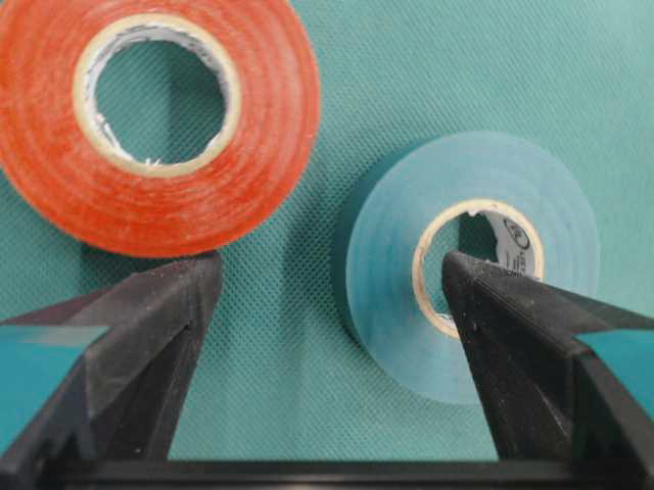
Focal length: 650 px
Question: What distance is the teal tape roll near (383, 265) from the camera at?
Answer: I'd estimate 0.163 metres.

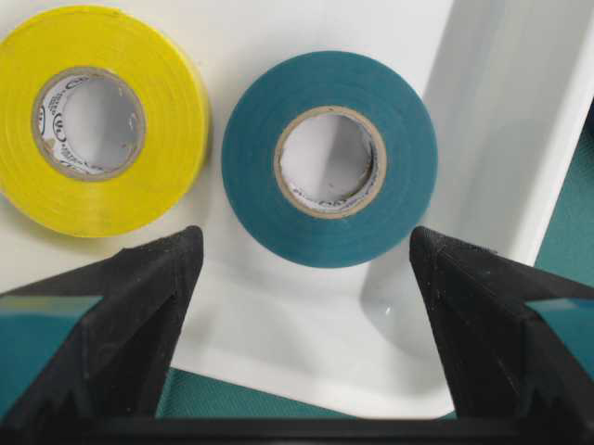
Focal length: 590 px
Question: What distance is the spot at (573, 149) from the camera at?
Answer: I'd estimate 0.173 metres.

